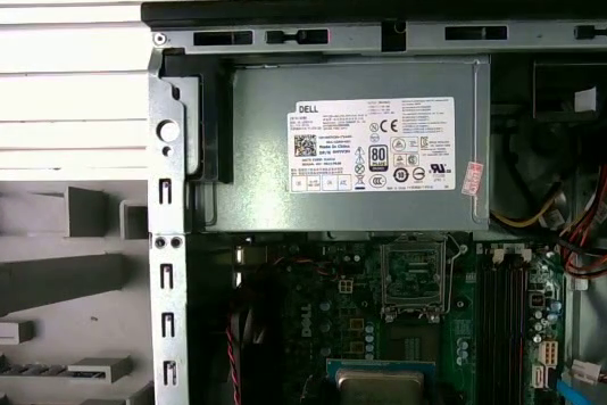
Width-wise, the power supply seen at [340, 142] comes in at 7.8 centimeters.
The length of the power supply seen at [340, 142] is about 11.9 centimeters.
